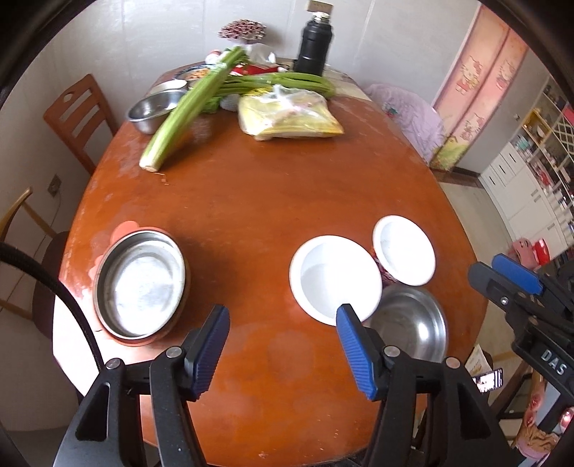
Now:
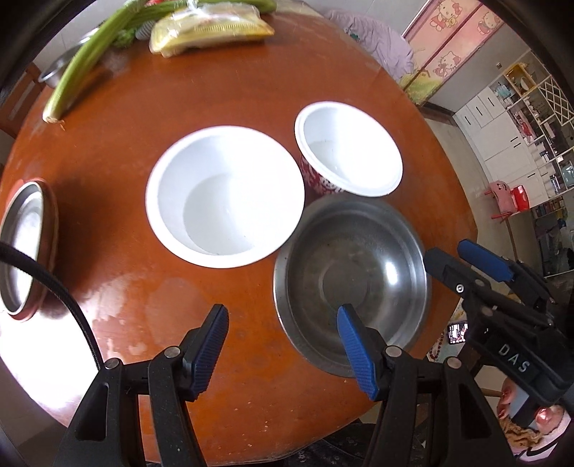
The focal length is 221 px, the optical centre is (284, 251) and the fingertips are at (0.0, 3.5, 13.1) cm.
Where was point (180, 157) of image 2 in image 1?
[308, 255]
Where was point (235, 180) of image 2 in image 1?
[331, 270]
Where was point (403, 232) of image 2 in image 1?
[432, 306]
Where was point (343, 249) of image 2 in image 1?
[393, 316]
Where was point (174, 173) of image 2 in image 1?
[304, 264]
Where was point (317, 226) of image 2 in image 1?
[382, 303]
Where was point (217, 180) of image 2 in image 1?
[320, 268]
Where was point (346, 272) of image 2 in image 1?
[393, 330]
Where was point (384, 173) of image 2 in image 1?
[423, 267]
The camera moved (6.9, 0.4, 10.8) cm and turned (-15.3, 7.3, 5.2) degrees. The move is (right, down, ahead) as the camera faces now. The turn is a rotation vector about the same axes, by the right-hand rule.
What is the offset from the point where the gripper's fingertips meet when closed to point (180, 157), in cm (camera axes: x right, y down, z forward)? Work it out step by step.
Match in image 1: (308, 255)
Lens distortion: too large to triangulate
Estimated depth ≈ 13.8 cm
Right of the camera ≈ -7.6 cm
Down from the camera ≈ -6.9 cm
From the fingertips = (right, down, depth) - fingertips = (-7.6, -6.9, 13.8) - (0.0, 3.5, 13.1) = (-7.6, -10.4, 0.7) cm
Is that point where the fingertips would close? no
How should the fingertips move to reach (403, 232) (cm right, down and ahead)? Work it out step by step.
Match in image 1: (432, 306)
Lens distortion: too large to triangulate
Estimated depth ≈ 17.9 cm
Right of the camera ≈ 10.8 cm
Down from the camera ≈ -1.6 cm
From the fingertips = (right, down, depth) - fingertips = (10.8, -1.6, 17.9) - (0.0, 3.5, 13.1) = (10.8, -5.1, 4.8) cm
Is that point where the fingertips would close? no
